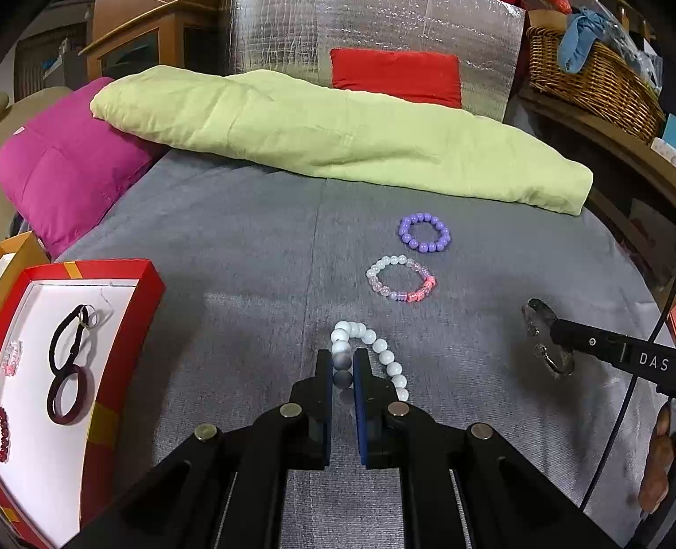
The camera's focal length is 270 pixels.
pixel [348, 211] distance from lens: 29.3 cm.
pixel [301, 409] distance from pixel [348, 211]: 24.7 cm.
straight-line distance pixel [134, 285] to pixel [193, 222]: 10.6 cm.
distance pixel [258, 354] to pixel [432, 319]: 12.6 cm.
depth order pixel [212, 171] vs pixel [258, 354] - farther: Pixel [212, 171].
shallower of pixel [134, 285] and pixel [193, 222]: Pixel [134, 285].
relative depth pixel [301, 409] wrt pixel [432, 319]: -12.0 cm.
